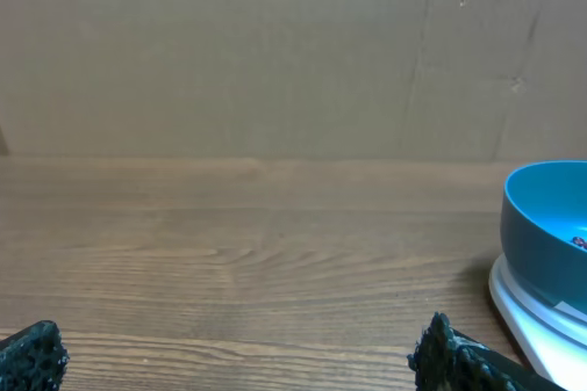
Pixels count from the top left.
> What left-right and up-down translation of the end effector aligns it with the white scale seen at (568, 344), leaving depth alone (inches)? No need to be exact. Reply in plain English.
Shift it 9 inches right and 5 inches down.
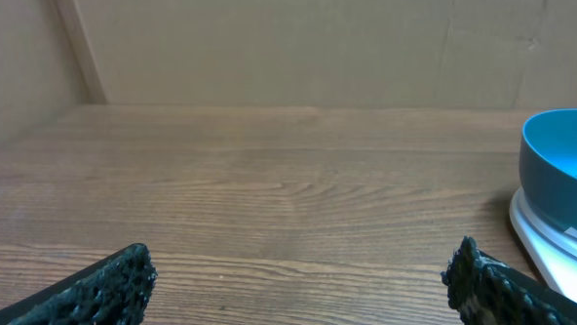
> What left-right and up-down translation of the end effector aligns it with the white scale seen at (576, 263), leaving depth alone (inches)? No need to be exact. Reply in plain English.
Shift it 9 inches right and 5 inches down.
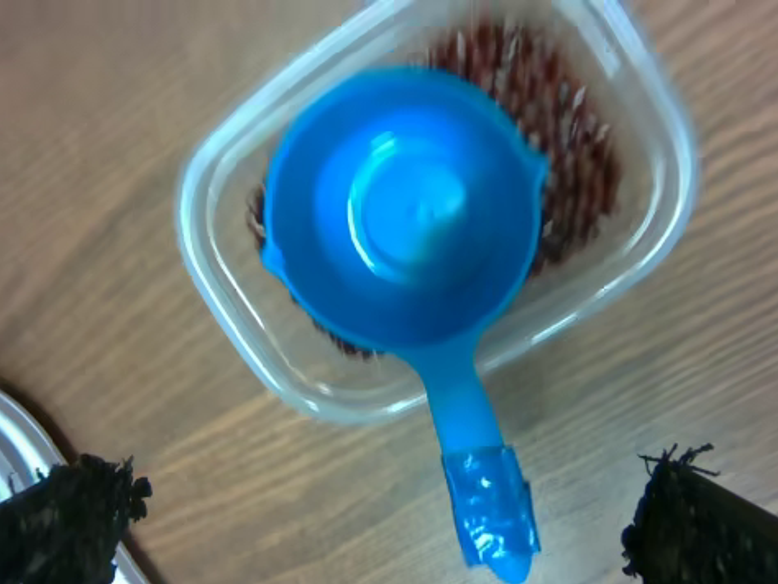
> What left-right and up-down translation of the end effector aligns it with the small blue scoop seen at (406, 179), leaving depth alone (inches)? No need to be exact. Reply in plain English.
Shift it 0 inches right and 1 inch up.
